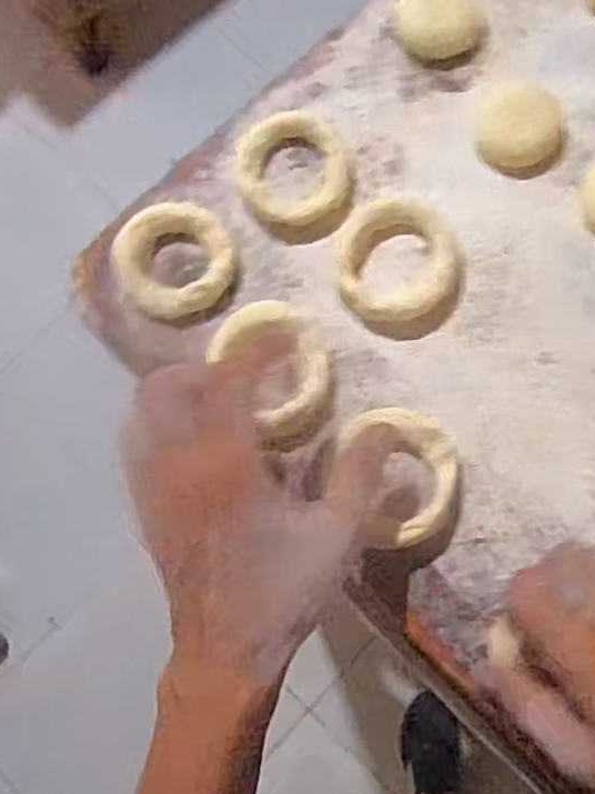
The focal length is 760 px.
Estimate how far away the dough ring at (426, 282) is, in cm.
39.1
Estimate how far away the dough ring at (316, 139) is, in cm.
39.6
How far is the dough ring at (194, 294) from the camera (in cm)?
38.7
